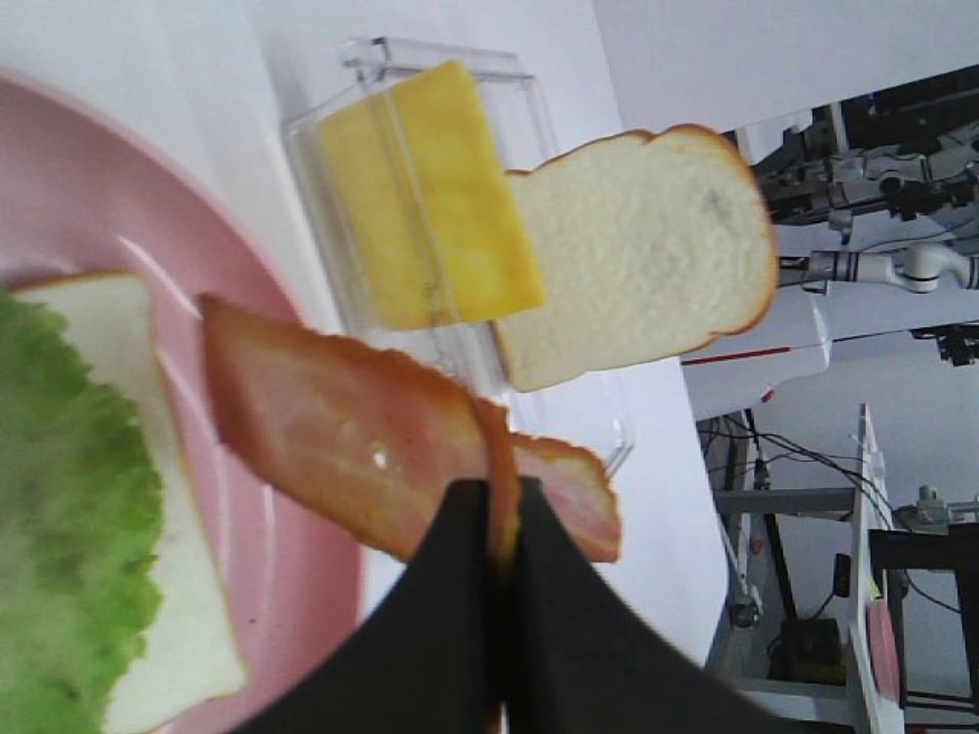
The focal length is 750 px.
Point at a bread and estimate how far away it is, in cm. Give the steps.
Position in the image: (647, 225)
Opposite edges: (599, 141), (653, 358)
Size in pixels = √((653 - 599)² + (358 - 141)²) = 224 px
Physical size ≈ 10.0 cm
Depth = focal length · physical size / size in pixels = 750 · 10.0 / 224 = 33.5 cm
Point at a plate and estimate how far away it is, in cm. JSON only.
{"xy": [89, 199], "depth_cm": 18.6}
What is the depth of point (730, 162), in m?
0.32
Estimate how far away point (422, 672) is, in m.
0.07
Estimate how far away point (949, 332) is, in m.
1.62
